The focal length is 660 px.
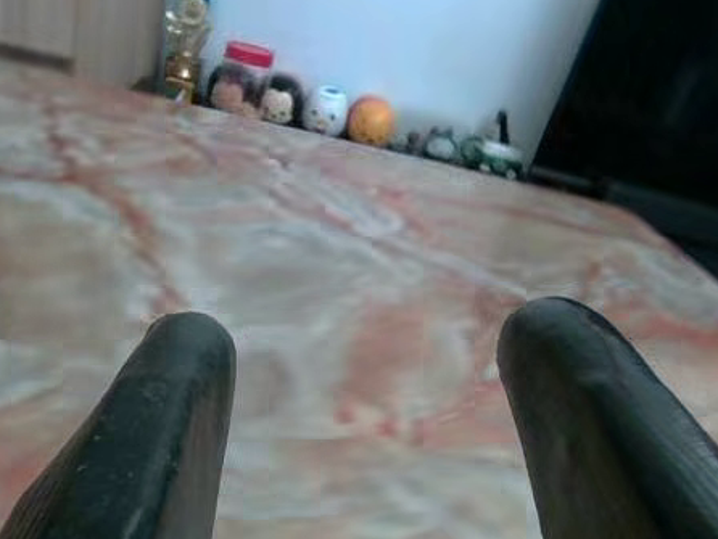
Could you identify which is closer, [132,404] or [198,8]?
[132,404]

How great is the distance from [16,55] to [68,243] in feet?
2.00

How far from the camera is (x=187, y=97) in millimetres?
1401

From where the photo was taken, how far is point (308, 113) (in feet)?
4.80

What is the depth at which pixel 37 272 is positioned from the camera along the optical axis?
0.40 metres

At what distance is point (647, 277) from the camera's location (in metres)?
0.70

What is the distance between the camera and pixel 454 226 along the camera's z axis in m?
0.68

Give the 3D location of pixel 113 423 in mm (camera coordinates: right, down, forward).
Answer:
(-26, 17, 67)

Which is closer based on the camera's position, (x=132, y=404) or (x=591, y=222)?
(x=132, y=404)

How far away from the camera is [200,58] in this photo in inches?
57.78

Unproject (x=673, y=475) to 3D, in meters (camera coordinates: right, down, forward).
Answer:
(0.031, 0.020, 0.064)

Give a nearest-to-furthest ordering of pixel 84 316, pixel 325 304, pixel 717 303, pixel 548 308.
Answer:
pixel 548 308 → pixel 84 316 → pixel 325 304 → pixel 717 303

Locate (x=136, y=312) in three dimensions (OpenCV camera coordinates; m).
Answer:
(-0.136, 0.026, 0.387)

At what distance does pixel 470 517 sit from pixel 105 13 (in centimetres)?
95.3

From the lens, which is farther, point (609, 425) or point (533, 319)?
point (533, 319)

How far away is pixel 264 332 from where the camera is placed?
40.5cm

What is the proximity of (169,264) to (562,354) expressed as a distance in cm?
39.5

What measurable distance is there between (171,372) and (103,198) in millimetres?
486

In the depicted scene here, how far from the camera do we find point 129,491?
0.06 metres

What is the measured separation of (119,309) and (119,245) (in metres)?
0.09

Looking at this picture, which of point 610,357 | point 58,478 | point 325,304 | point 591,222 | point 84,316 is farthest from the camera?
point 591,222

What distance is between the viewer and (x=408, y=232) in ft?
2.07

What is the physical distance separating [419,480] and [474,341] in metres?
0.16
